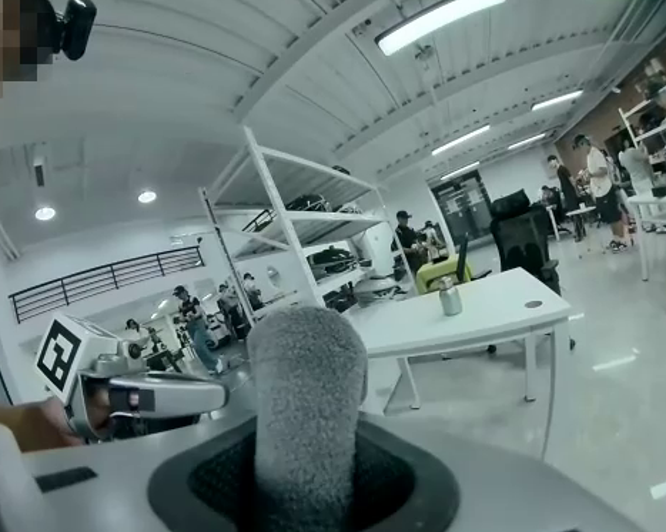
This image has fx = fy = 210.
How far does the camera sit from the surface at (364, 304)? 84.3 in.
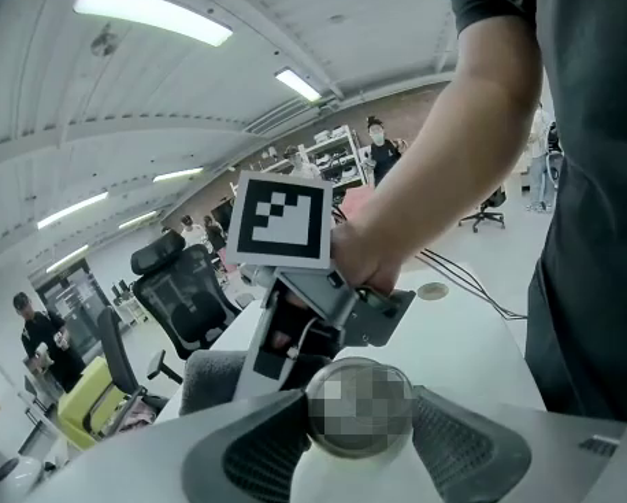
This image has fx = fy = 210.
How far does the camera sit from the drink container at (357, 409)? 3.4 in.
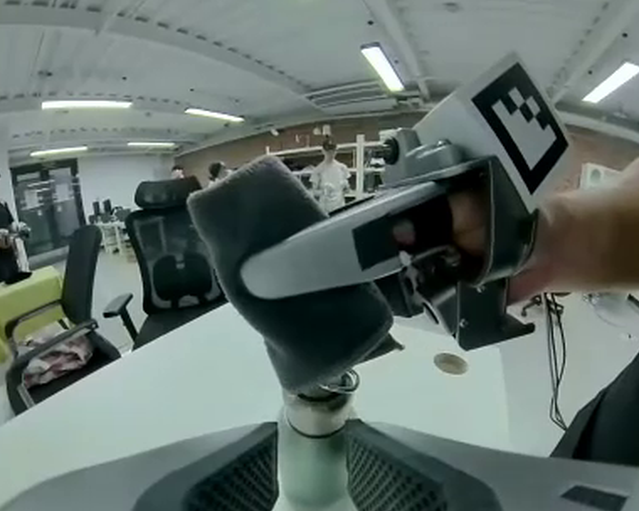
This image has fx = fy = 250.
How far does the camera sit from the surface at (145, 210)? 47.8 in.
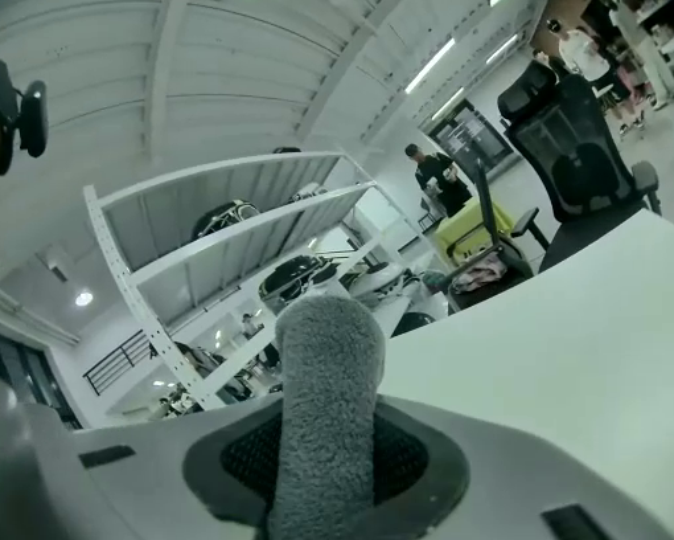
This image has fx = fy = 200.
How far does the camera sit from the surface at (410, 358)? 16.1 in.
